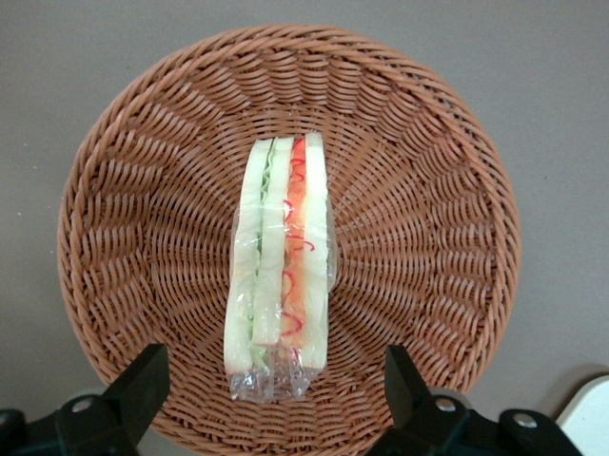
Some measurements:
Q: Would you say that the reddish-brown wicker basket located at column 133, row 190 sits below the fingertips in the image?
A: No.
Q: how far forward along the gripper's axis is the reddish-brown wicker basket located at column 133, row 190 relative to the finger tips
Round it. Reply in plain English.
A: 0.10m.
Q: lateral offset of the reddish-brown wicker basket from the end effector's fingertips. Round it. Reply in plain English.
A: 0.11m left, roughly.
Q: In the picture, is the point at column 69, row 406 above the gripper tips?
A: No.
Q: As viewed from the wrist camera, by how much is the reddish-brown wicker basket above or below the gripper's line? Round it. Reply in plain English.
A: That's 0.07m up, gripper frame.
